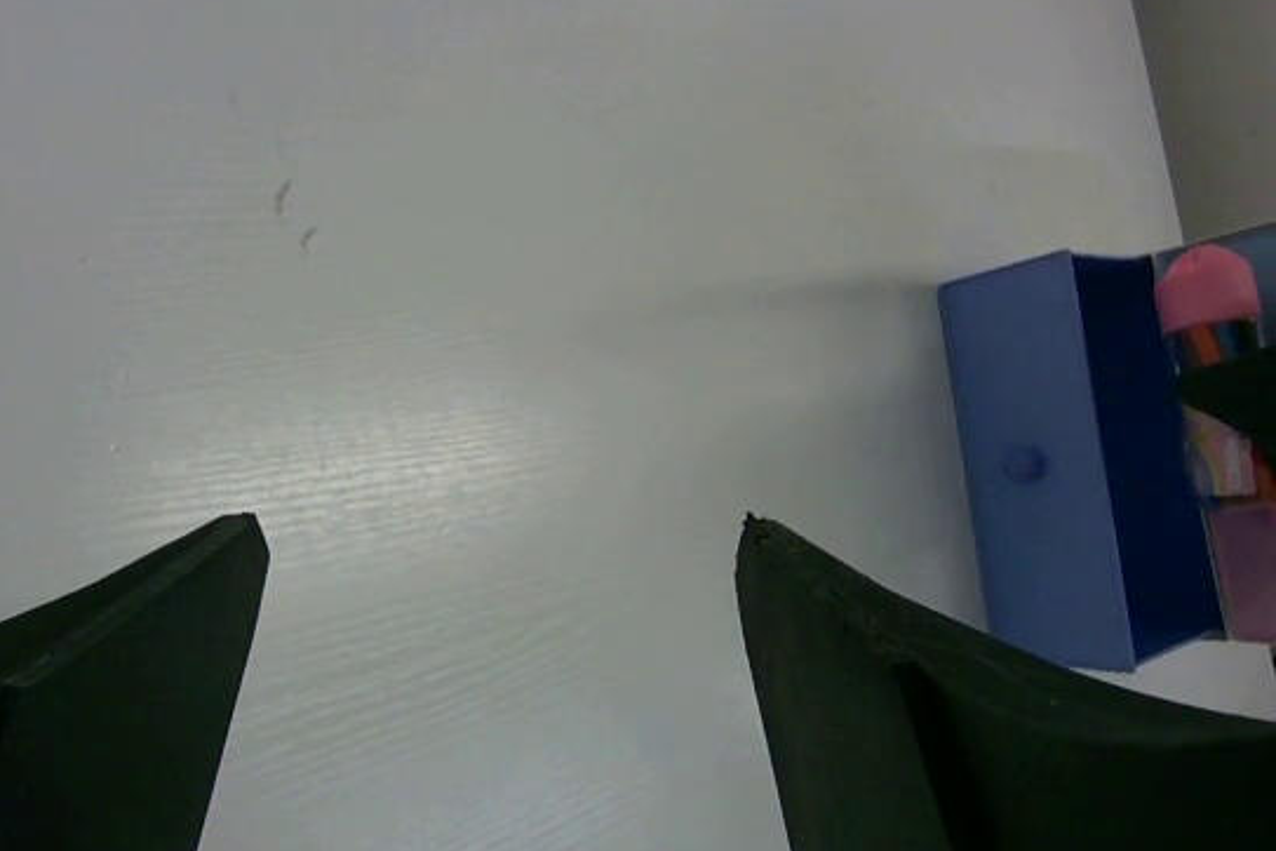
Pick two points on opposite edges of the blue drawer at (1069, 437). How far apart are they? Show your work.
True size ≈ 21.9 cm
Edge pixels: (1034, 260), (1115, 668)
Size in the image = √((1115 − 1034)² + (668 − 260)²) = 416 px
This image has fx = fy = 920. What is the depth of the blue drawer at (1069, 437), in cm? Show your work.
Distance = focal length × true size ÷ size in the image = 920 × 21.9 ÷ 416 = 48.4 cm
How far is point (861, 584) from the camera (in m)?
0.110
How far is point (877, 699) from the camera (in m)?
0.089
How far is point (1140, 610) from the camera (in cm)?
57.5
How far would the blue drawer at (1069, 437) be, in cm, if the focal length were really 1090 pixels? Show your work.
Distance = focal length × true size ÷ size in the image = 1090 × 21.9 ÷ 416 = 57.4 cm
